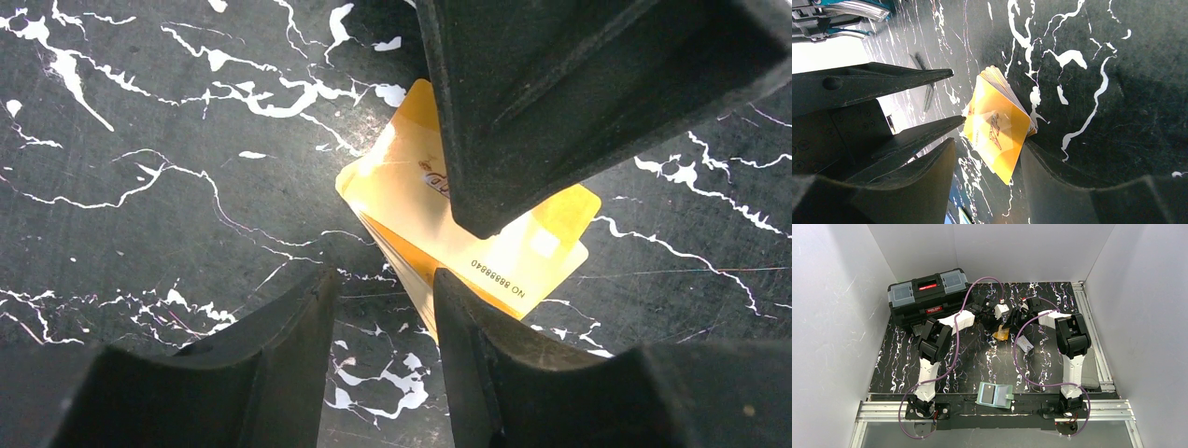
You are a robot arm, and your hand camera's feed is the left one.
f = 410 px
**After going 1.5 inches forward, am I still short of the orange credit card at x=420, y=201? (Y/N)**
N

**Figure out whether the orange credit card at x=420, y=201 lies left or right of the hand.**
right

